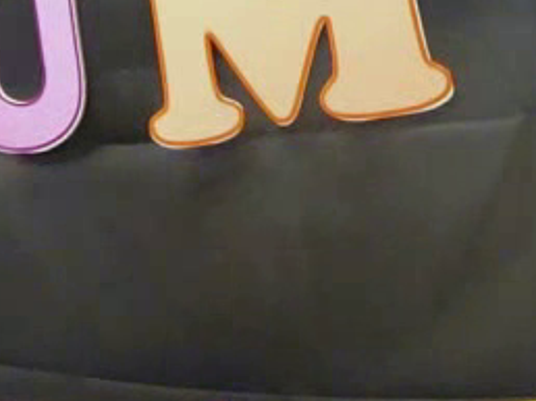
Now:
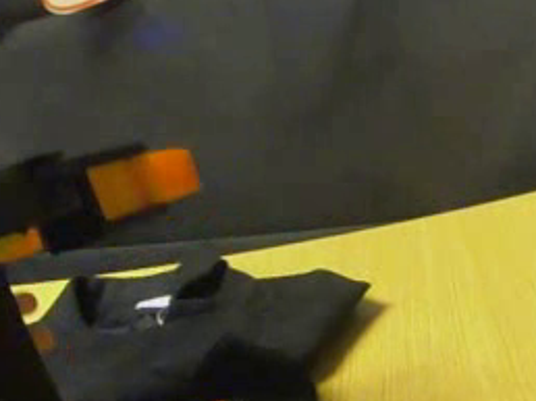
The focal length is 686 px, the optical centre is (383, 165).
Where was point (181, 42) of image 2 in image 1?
[298, 200]
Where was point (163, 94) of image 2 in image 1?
[270, 250]
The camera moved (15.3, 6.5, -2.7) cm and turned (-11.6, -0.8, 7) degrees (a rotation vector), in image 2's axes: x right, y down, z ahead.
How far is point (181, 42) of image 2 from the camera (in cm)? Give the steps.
Match in image 1: (298, 200)
Lens distortion: too large to triangulate
Estimated depth ≈ 76.9 cm
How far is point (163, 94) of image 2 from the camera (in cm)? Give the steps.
Match in image 1: (270, 250)
Lens distortion: too large to triangulate
Estimated depth ≈ 79.2 cm
